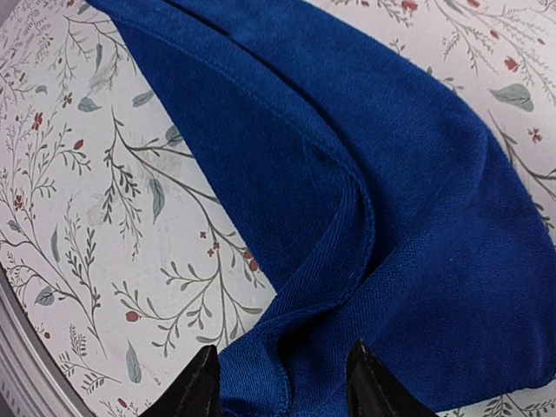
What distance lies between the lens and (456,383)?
0.12m

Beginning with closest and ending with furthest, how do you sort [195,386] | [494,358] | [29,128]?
[195,386] < [494,358] < [29,128]

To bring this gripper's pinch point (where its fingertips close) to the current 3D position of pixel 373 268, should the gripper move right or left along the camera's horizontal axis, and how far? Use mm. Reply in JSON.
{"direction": "right", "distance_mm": 43}

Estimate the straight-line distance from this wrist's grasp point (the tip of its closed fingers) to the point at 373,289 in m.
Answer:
0.05

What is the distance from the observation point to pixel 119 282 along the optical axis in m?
0.16

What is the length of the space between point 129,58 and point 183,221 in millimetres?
139

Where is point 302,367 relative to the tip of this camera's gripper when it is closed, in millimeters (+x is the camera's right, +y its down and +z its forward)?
(9, 22, 29)

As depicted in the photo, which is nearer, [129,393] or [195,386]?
[195,386]

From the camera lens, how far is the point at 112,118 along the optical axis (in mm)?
182

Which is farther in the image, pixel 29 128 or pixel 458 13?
pixel 29 128

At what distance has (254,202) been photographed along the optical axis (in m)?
0.15

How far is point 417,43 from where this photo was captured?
0.15 metres

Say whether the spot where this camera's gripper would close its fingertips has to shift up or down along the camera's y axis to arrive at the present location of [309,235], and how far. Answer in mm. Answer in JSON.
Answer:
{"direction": "up", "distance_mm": 38}

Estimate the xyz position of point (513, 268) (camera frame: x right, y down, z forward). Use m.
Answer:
(0.121, 0.032, 0.118)

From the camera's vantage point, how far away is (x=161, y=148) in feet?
0.56

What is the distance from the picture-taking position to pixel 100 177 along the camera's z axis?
17.7 centimetres

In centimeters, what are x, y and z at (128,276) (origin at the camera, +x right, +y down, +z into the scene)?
(-9.3, 4.3, 16.3)

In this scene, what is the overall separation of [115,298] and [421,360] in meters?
0.18

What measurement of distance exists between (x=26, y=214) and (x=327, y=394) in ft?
0.87

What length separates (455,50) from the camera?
0.14 m

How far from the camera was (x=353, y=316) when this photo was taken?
0.401ft

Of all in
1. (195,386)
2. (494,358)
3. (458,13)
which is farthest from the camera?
(458,13)

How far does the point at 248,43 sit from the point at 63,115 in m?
0.17

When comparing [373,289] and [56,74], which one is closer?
[373,289]

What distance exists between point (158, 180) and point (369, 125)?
0.12 m

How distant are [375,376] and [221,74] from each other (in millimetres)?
162

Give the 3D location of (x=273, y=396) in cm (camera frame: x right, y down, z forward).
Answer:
(-0.3, 8.9, 12.0)
